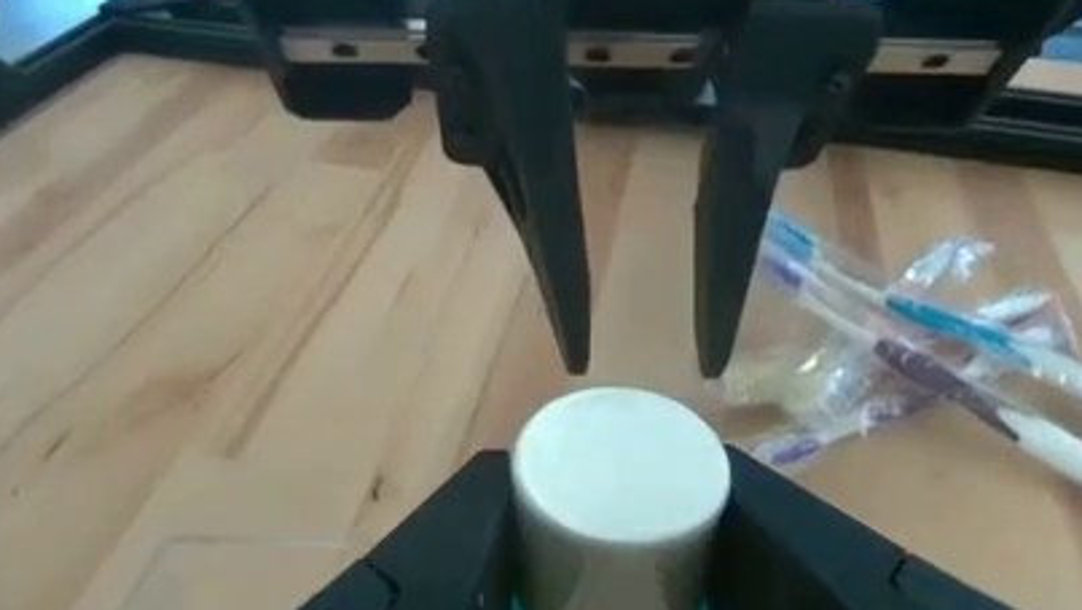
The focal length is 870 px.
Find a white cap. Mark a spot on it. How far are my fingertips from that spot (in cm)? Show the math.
Where the fingertips would meet: pixel (612, 483), depth ≈ 11.0 cm
White cap: pixel (618, 466), depth ≈ 9.0 cm
Forward = object depth - fingertip depth = 9.0 - 11.0 = -2.0 cm
Right of the fingertips ≈ -0.1 cm
Down from the fingertips ≈ -0.5 cm
Total distance = √(forward² + right² + down²) = √((-2.0)² + (-0.1)² + (-0.5)²) = 2.1 cm
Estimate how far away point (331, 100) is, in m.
0.229
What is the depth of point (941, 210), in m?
0.467
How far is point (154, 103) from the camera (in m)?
0.530
